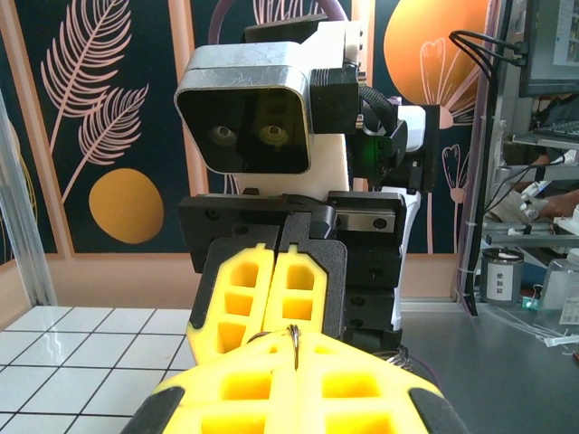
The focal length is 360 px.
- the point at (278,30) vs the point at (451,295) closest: The point at (278,30)
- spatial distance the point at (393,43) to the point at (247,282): 26.8 in
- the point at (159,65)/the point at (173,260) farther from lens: The point at (173,260)
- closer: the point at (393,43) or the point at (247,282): The point at (247,282)
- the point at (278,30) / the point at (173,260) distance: 29.2 in
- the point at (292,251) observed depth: 5.4 in
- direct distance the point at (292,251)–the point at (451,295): 31.5 in
